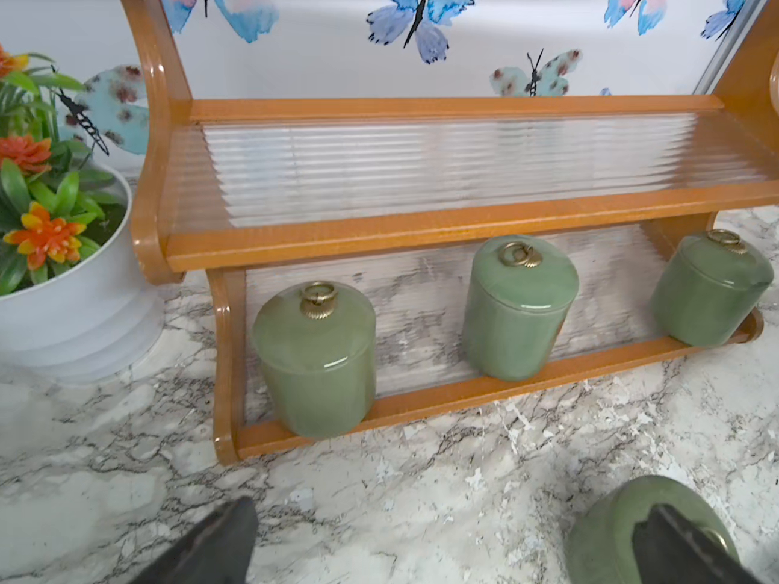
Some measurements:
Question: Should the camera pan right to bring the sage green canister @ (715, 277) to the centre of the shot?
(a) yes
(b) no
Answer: (a) yes

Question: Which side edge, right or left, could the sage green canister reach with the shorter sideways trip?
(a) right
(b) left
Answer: (a) right

